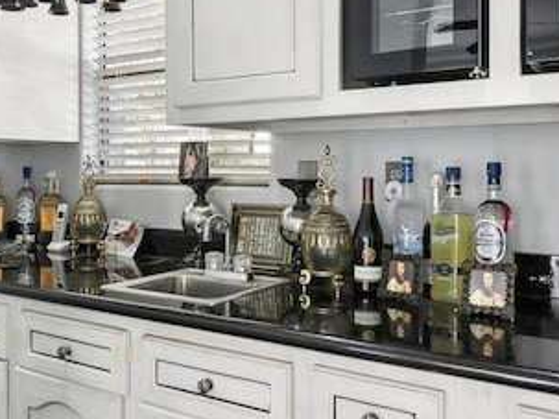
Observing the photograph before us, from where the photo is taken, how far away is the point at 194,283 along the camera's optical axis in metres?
1.94

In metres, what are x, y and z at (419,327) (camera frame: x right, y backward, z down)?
(0.29, -1.29, 0.24)

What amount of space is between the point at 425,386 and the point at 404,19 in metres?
0.77

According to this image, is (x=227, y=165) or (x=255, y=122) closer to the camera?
(x=255, y=122)

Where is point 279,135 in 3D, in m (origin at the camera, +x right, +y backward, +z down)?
(0.00, -2.00, -0.25)

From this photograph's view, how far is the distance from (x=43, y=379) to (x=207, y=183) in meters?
0.79

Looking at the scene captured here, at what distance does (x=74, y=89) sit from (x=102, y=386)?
4.64ft

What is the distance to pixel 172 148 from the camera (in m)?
2.38

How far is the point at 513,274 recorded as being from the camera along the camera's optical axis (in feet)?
4.53

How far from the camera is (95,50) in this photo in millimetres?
2537

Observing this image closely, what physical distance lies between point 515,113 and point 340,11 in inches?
19.3

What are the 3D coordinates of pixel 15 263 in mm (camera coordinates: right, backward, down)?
(-929, -2130, 185)

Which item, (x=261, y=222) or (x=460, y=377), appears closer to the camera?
(x=460, y=377)

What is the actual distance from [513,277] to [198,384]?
0.74 meters

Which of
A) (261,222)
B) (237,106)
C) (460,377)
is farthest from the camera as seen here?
(261,222)

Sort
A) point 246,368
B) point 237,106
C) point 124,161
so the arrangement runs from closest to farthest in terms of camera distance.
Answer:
point 246,368 → point 237,106 → point 124,161

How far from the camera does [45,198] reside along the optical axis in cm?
249

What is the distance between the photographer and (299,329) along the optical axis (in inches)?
50.2

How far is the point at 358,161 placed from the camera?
6.06 feet

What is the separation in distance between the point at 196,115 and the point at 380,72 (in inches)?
21.9

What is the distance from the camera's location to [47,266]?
6.78ft

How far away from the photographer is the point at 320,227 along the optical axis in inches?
64.2

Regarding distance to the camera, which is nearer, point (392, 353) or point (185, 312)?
point (392, 353)
